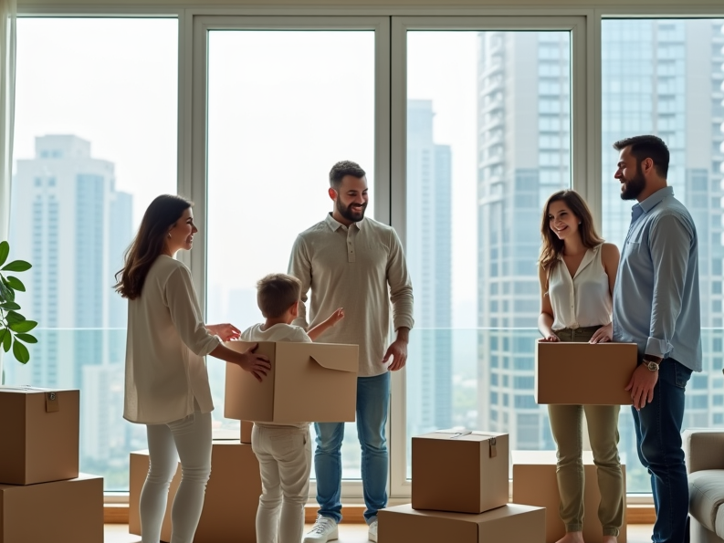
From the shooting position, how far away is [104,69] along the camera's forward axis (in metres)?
4.65

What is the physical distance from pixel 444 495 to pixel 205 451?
837 millimetres

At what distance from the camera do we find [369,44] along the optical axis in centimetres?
462

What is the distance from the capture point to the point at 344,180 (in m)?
3.79

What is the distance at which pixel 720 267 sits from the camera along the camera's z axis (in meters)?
4.53

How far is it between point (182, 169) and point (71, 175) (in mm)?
590

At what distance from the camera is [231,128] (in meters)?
4.63

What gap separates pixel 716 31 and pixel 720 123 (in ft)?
1.58

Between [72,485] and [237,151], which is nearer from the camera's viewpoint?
[72,485]

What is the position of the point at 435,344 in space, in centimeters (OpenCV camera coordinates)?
(38, 38, 456)

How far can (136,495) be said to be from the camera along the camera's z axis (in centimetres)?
383

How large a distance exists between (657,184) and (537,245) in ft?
4.65

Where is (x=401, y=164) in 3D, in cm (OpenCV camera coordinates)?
(20, -55, 456)

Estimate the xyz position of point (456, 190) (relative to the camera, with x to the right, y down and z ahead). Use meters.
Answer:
(0.50, -0.42, 4.59)

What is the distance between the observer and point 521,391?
14.9 ft

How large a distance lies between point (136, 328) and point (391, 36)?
90.0 inches

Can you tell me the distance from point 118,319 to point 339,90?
5.43ft

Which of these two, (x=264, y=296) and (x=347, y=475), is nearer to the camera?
(x=264, y=296)

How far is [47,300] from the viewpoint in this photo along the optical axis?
15.1ft

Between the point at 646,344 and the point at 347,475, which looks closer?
the point at 646,344

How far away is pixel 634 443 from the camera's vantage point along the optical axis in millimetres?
4491
